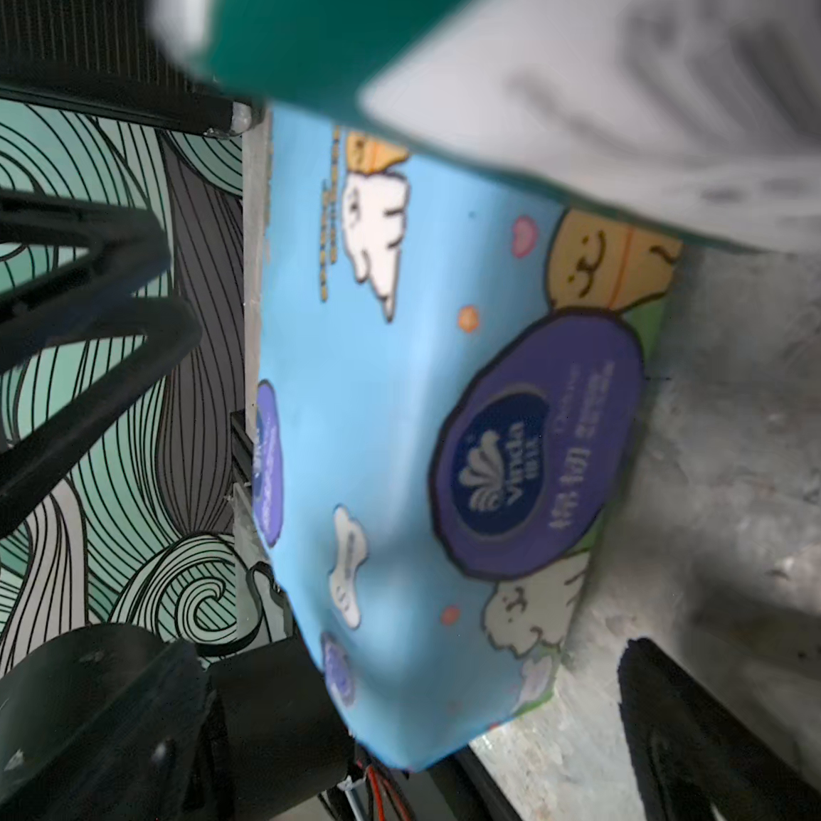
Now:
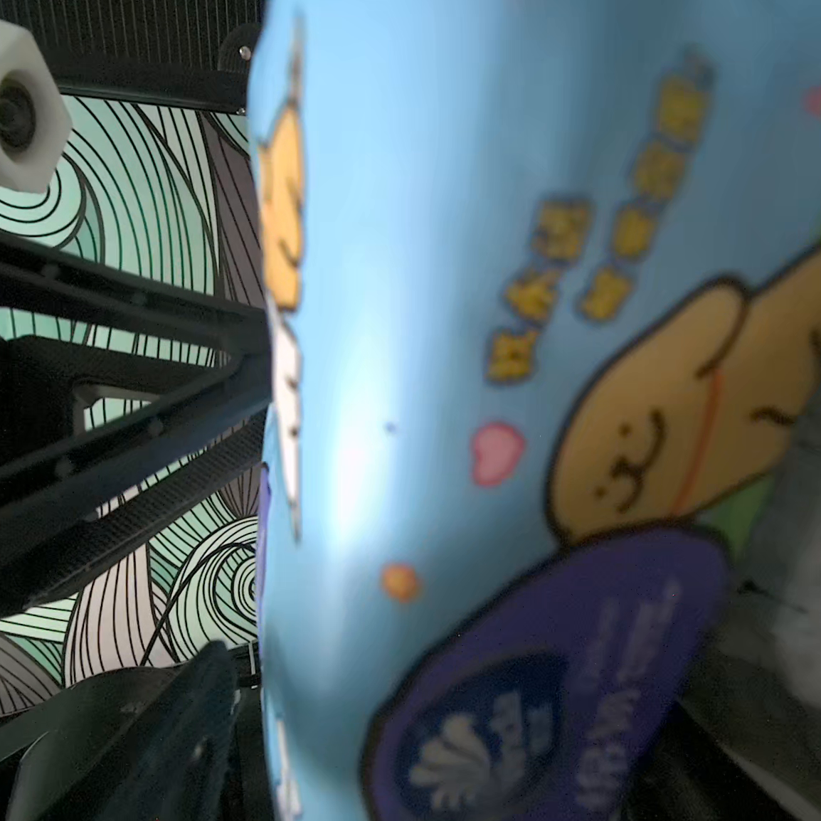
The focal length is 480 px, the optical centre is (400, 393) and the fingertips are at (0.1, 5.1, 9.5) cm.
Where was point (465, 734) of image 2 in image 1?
[492, 448]
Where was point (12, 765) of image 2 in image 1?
out of view
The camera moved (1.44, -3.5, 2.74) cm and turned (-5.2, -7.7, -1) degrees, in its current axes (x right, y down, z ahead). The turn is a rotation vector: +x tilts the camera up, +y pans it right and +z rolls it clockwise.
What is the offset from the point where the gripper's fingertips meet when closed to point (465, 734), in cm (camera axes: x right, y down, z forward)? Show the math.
Same point in image 1: (492, 448)
Lens distortion: small
With the camera's turn undone = (492, 448) rotated by (5.2, 7.7, 1) degrees = (560, 408)
Disparity in y = 408 - 734 = -326 px
Pixels from centre = 408 - 393 = 15 px
Depth = (focal length × move down - pixels from centre × move ahead) / disparity = (480 × (-3.5) - 15 × 2.74) / (-326) = (-1680 - 41.1) / (-326) = -1721.1 / (-326) = 5.3 cm
Right of the camera ≈ 0.7 cm
Down from the camera ≈ 3.5 cm
Offset = (right, down, depth) - fingertips = (0.7, 3.5, 5.3) - (0.1, 5.1, 9.5) = (0.6, -1.6, -4.2) cm
If I closed now, would that point be between the fingertips? no
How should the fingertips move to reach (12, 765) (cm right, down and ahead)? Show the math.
Same point in image 1: out of view, so can't triangulate
Depth ≈ 17.3 cm
Right of the camera ≈ -14.1 cm
Down from the camera ≈ 12.5 cm
Offset = (right, down, depth) - fingertips = (-14.1, 12.5, 17.3) - (0.1, 5.1, 9.5) = (-14.2, 7.4, 7.8) cm
If I closed now, would that point be between the fingertips? no
